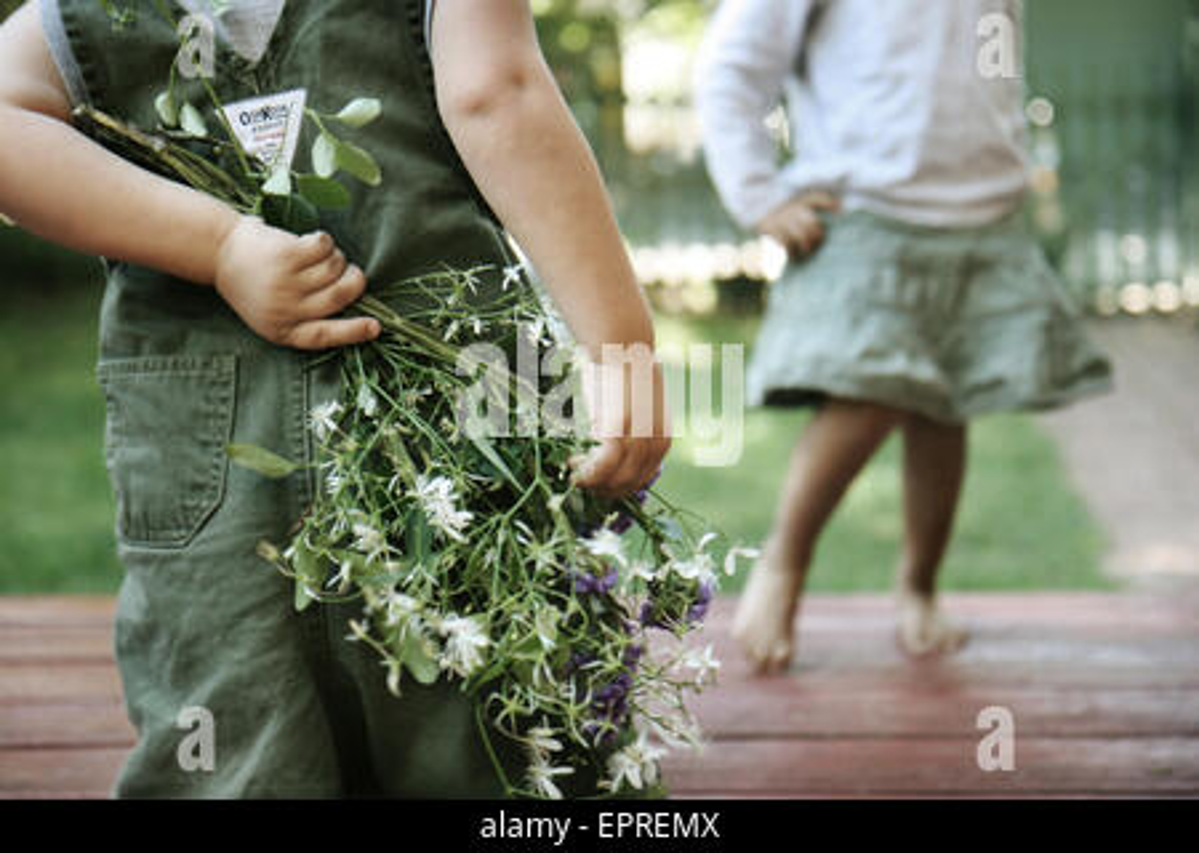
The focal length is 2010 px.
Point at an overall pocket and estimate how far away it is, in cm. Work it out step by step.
Position in the image: (166, 443)
Edges: (158, 545), (177, 355)
Apparent span = √((177 − 158)² + (545 − 355)²) = 191 px
Physical span ≈ 11.7 cm
Depth = focal length × physical span ÷ apparent span = 2010 × 11.7 ÷ 191 = 123.1 cm
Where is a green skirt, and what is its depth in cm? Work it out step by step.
Position in the image: (925, 323)
Edges: (766, 318), (1083, 329)
Apparent span = √((1083 − 766)² + (329 − 318)²) = 317 px
Physical span ≈ 27.3 cm
Depth = focal length × physical span ÷ apparent span = 2010 × 27.3 ÷ 317 = 173.1 cm
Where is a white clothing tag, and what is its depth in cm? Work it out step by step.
Position in the image: (270, 126)
Edges: (241, 142), (307, 97)
Apparent span = √((307 − 241)² + (142 − 97)²) = 80 px
Physical span ≈ 4.9 cm
Depth = focal length × physical span ÷ apparent span = 2010 × 4.9 ÷ 80 = 123.1 cm
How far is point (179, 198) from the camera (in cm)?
120.4
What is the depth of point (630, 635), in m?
1.258
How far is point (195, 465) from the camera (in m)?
1.227
